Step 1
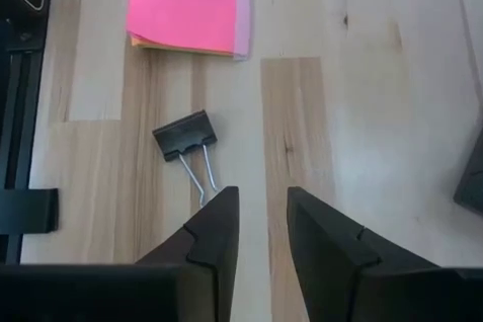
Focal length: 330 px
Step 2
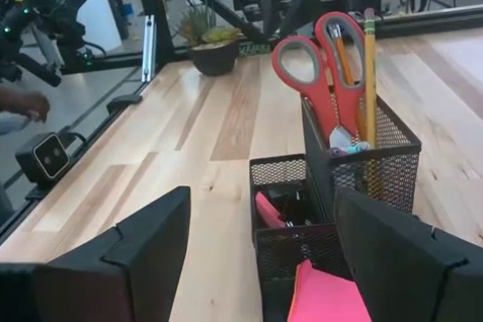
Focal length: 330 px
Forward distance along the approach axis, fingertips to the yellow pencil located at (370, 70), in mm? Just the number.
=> 149
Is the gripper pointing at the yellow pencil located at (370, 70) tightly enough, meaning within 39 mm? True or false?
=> False.
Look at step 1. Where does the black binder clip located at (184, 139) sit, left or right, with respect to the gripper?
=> left
